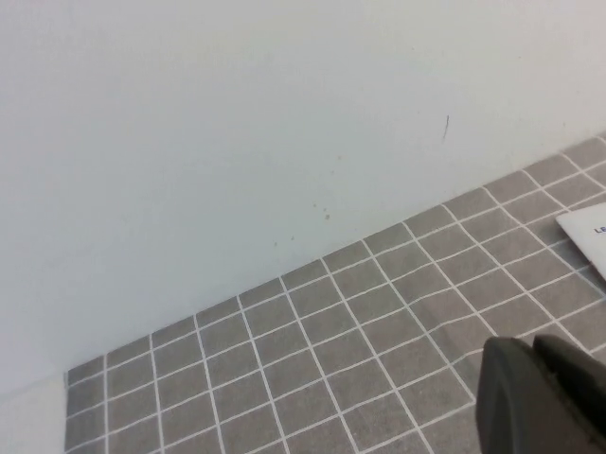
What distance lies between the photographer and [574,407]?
0.08m

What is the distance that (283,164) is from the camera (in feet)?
1.85

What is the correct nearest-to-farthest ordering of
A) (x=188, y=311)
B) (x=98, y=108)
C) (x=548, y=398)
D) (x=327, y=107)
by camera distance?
(x=548, y=398)
(x=98, y=108)
(x=327, y=107)
(x=188, y=311)

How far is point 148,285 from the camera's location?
0.59 metres

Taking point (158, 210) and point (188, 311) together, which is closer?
point (158, 210)

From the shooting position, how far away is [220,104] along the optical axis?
0.50 metres

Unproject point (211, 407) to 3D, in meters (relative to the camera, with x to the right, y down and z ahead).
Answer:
(-0.081, 0.159, 0.527)

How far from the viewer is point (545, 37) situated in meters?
0.58

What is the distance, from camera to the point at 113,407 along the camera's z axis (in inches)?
22.05

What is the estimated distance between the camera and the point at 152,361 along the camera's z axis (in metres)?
0.59

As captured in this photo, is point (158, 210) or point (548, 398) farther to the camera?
point (158, 210)

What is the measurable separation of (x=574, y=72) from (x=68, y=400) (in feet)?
2.08

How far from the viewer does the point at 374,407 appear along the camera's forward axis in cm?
48.0

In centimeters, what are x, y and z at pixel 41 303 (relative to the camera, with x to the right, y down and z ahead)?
(-25.1, 6.7, 56.1)

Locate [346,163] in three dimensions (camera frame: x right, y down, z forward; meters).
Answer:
(0.048, -0.074, 0.591)

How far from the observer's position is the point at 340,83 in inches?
20.96

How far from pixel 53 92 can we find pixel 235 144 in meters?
0.16

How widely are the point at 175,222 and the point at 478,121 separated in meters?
0.34

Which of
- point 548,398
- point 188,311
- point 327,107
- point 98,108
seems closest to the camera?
point 548,398

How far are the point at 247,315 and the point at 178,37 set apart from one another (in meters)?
0.29

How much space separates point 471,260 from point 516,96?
186 millimetres

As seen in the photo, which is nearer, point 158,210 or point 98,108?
point 98,108

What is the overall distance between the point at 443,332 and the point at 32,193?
0.38 meters
